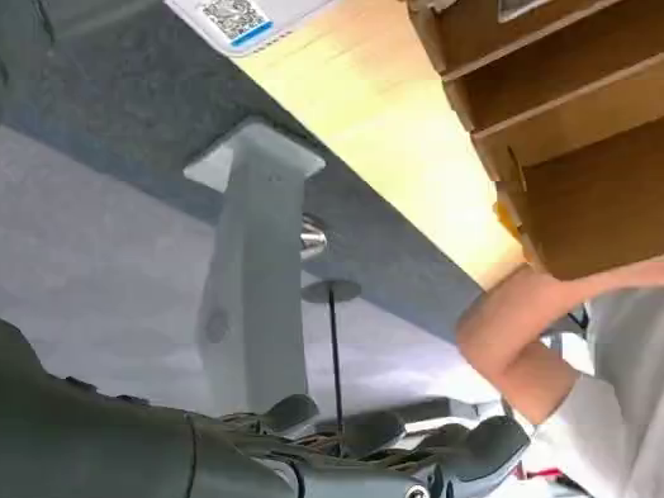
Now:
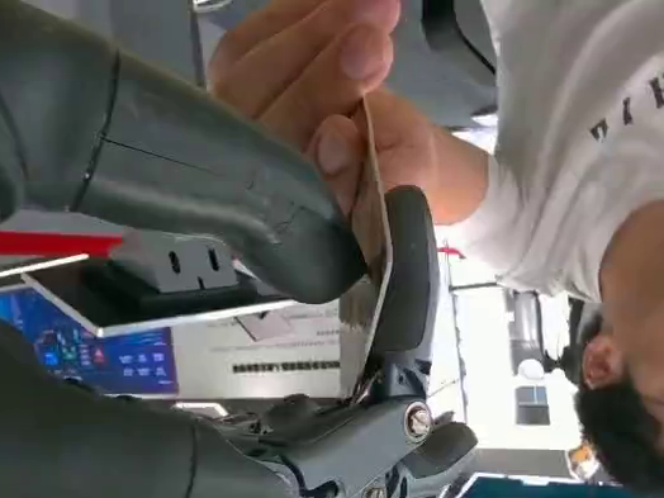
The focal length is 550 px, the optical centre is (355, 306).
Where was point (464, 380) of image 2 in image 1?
out of view
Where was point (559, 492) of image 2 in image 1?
out of view
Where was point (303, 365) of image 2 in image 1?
out of view
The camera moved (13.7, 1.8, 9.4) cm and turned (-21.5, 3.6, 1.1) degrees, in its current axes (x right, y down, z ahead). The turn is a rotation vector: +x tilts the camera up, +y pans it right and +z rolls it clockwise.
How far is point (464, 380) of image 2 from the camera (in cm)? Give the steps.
Same point in image 1: out of view, so can't triangulate
Depth by eye ~ 516.1 cm
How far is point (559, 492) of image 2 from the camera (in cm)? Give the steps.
Same point in image 1: out of view, so can't triangulate
Depth by eye ~ 340.5 cm
